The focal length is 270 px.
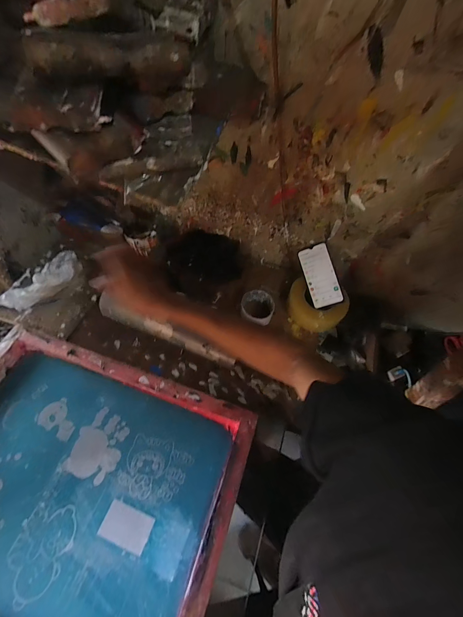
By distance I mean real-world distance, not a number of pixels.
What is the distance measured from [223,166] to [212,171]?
32mm

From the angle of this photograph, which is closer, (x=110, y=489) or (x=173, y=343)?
(x=110, y=489)

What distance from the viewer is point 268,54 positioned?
1.343 feet

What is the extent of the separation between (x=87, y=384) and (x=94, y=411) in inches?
2.23

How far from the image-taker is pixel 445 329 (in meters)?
0.753

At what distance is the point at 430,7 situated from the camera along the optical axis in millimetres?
327

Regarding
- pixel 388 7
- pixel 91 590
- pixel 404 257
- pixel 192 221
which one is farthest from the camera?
pixel 192 221

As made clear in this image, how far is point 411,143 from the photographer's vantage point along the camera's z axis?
1.452 ft

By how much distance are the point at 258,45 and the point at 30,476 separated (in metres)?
0.798

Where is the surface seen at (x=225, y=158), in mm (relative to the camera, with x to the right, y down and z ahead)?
(-12, -314, 566)

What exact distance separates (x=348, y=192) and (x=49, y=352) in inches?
27.36

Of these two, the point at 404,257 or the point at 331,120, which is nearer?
the point at 331,120

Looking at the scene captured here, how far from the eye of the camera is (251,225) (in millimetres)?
689

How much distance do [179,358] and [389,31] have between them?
63.2 cm

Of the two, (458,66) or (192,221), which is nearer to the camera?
(458,66)

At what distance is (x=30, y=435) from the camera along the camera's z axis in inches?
20.01

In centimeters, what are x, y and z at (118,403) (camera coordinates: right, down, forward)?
(-22.4, 18.9, 53.7)

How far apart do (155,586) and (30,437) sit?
0.330 m

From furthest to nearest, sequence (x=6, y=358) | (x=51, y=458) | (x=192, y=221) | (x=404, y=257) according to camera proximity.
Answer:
(x=192, y=221)
(x=404, y=257)
(x=6, y=358)
(x=51, y=458)

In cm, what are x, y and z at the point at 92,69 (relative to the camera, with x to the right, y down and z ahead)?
(-13.6, -23.5, 26.5)

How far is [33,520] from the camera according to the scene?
44.1 centimetres

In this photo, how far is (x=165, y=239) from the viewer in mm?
773

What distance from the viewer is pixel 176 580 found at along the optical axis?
40.5 centimetres
